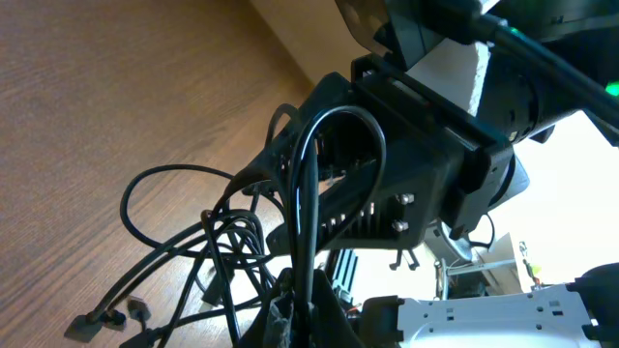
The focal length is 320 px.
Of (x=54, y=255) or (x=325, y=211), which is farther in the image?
(x=54, y=255)

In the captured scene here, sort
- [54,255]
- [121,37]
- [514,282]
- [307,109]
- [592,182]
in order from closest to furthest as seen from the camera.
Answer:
[307,109] → [54,255] → [121,37] → [592,182] → [514,282]

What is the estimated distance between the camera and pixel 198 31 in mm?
586

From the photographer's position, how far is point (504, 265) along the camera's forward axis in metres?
2.768

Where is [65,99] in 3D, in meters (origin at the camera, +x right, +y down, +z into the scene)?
(-0.289, -0.089, 0.367)

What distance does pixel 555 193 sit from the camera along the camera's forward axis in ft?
8.640

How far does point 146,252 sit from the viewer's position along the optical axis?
0.370 m

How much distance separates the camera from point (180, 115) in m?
0.481

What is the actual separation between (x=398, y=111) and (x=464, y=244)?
2554 millimetres

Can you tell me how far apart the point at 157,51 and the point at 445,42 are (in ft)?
1.639

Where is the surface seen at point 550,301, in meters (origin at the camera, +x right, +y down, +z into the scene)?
(0.252, 0.132, 0.325)

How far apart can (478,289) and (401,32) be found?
3300 millimetres

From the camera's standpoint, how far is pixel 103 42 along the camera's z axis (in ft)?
1.413

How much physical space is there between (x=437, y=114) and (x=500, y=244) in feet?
10.793

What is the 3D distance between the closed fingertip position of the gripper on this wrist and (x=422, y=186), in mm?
64

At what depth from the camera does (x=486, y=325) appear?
34.7cm

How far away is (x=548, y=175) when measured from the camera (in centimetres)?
259.3

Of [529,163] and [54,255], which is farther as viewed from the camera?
[529,163]

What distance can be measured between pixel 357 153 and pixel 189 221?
1.105 ft

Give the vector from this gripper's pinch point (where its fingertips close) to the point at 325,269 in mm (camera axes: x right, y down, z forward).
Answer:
(30, 147, 504)

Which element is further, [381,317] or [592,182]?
[592,182]

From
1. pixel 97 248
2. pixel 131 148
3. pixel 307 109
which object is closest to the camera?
pixel 307 109

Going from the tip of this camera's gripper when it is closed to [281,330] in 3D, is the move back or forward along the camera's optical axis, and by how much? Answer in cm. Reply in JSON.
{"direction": "back", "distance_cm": 3.5}

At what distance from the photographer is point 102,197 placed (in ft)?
1.171

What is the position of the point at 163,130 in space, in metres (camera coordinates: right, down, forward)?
(-0.211, -0.064, 0.451)

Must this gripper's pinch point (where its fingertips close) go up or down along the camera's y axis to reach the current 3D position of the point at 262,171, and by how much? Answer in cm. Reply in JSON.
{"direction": "up", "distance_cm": 3.5}

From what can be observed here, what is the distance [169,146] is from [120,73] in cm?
11.9
